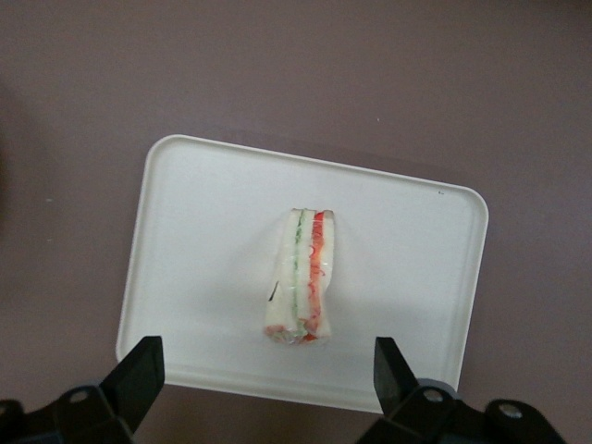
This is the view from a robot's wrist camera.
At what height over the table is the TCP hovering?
Around 231 mm.
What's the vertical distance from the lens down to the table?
Around 394 mm.
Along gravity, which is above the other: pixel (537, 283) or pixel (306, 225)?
Pixel (306, 225).
